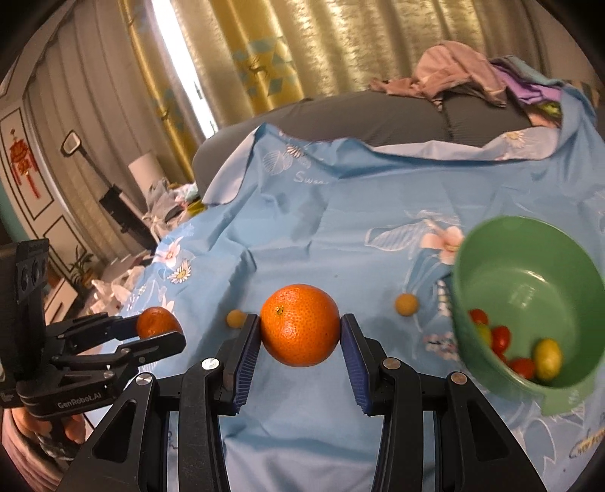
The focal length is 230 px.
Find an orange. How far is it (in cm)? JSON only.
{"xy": [300, 326], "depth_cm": 10.5}
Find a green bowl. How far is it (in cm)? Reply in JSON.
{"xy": [492, 242], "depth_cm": 19.9}
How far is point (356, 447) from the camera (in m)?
0.143
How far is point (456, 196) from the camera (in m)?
0.351
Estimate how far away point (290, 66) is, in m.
0.749
